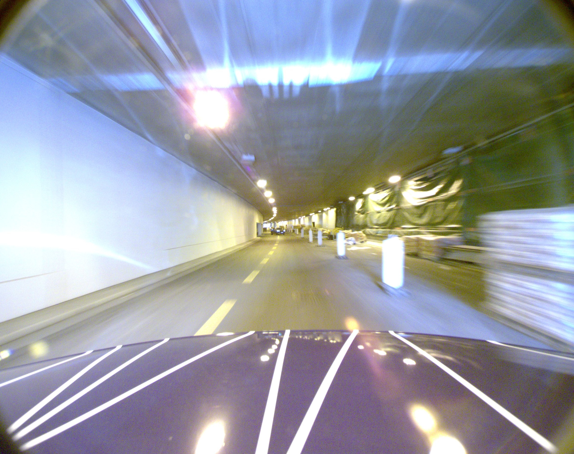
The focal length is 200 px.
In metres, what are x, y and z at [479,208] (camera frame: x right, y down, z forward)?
(7.24, -0.77, 7.62)

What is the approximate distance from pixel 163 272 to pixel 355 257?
8384 millimetres

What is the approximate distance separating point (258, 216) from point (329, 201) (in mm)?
13622

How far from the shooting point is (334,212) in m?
30.4

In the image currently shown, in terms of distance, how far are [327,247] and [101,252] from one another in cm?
1314

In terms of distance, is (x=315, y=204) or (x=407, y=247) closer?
(x=407, y=247)

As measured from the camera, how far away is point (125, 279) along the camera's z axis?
18.6 ft

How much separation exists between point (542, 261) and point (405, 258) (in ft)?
24.6

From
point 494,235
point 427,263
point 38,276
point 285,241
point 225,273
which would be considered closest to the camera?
point 494,235

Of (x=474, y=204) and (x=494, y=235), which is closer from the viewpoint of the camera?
(x=494, y=235)

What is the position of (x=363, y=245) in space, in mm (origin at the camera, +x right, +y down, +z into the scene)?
(5999, 1261, 16129)

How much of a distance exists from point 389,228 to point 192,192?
42.4ft

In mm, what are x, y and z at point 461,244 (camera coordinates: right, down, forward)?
(6866, 585, 7969)

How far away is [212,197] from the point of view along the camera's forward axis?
38.9 ft

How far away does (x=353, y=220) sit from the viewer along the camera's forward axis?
72.5 ft

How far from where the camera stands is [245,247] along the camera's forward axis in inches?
659

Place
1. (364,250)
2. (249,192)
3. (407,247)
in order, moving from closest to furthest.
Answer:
1. (407,247)
2. (364,250)
3. (249,192)

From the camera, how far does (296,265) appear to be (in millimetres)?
8821

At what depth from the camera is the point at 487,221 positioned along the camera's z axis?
7.31 metres

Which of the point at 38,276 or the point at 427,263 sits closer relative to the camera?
the point at 38,276

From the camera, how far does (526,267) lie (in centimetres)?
260

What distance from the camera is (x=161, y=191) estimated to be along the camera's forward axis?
723cm

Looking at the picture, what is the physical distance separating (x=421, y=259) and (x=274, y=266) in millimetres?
6340
